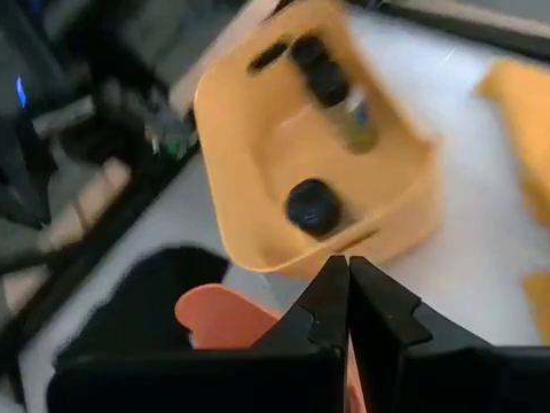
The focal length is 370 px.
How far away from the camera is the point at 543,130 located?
0.297 metres

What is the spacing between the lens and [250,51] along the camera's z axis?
0.439 m

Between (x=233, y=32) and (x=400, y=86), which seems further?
(x=233, y=32)

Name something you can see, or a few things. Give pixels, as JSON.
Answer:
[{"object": "yellow tub", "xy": [320, 172]}]

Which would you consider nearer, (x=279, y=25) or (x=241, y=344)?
(x=241, y=344)

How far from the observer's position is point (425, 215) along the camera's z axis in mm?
293

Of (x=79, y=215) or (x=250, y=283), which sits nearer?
(x=250, y=283)

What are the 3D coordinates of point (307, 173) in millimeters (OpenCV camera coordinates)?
(41, -40, 454)

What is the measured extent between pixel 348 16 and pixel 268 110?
0.662ft

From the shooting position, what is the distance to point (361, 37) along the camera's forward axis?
50.9 centimetres

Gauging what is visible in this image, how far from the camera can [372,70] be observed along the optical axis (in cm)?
37.5

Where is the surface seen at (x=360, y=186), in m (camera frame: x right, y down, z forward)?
(0.095, -0.022, 0.404)

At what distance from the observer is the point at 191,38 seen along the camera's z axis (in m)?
0.879

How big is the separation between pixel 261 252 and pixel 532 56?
0.336 m

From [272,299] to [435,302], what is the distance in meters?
0.175

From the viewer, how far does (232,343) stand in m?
0.359

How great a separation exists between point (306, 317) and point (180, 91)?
68.8 cm

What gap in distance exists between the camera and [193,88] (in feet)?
2.218
